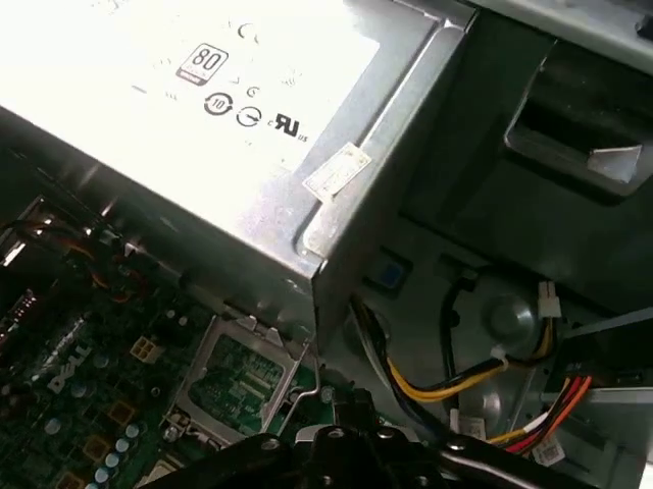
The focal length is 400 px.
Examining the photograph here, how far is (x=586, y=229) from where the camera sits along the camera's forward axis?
0.554ft

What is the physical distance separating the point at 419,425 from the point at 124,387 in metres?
0.15

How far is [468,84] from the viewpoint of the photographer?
0.464 ft

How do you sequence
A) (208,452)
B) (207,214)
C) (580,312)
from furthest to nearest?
(580,312), (208,452), (207,214)

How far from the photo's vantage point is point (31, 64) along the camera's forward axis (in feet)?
0.32

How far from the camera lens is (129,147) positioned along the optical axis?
0.297 feet

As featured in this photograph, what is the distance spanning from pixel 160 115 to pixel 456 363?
0.19 meters

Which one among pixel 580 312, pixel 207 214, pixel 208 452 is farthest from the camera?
pixel 580 312

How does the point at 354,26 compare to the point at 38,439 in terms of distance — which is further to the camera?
the point at 38,439

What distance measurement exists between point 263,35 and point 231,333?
156mm

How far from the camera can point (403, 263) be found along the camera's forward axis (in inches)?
9.37

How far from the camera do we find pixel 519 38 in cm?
11.1

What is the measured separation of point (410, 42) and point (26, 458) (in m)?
0.24

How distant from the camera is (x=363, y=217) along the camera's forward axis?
0.318ft

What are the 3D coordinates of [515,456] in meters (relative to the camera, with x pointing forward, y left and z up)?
(0.098, -0.046, -0.051)

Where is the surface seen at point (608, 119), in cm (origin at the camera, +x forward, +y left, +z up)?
(9.5, -6.7, 3.1)

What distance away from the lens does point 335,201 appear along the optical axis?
8.6 centimetres

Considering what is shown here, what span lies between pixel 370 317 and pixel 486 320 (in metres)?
0.07

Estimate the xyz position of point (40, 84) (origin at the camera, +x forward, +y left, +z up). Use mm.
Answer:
(96, 69, 40)

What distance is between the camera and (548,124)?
9.8cm

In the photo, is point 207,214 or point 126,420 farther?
point 126,420

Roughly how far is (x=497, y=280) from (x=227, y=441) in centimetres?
17.0

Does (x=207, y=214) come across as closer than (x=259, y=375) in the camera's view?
Yes
